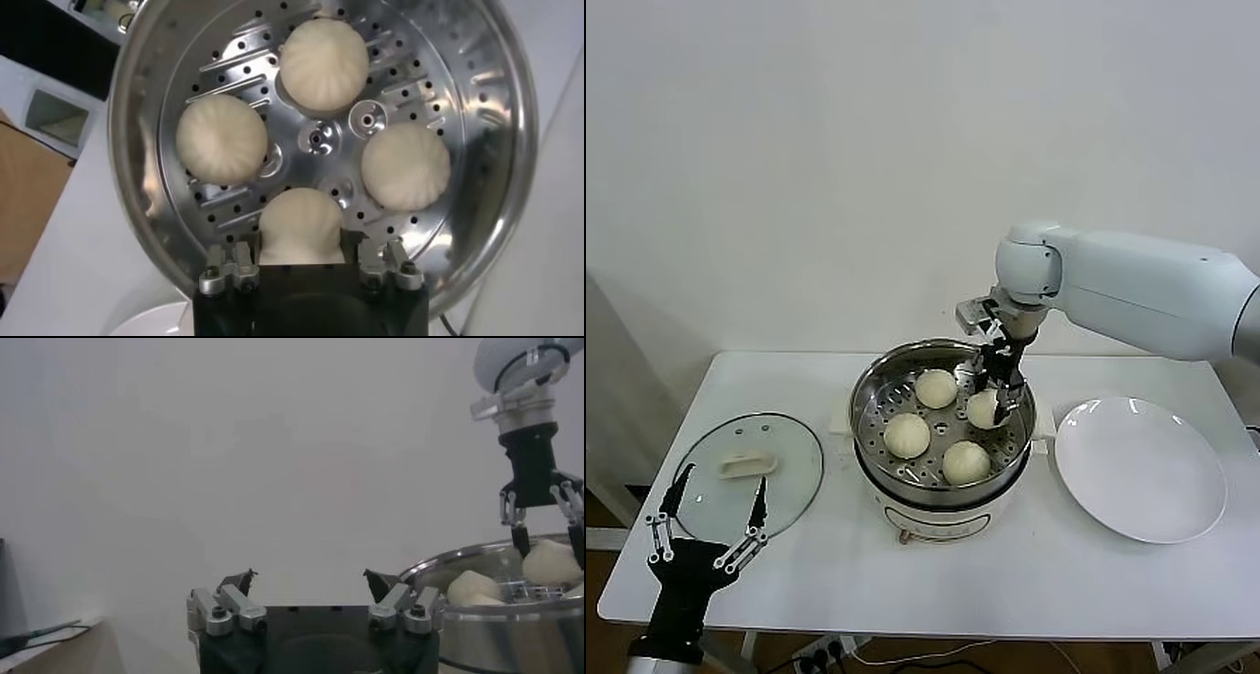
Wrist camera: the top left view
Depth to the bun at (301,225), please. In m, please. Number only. 0.231
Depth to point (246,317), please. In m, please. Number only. 0.130
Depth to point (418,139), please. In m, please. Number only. 0.234
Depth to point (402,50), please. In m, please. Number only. 0.280
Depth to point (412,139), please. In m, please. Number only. 0.234
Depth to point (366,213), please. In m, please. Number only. 0.277
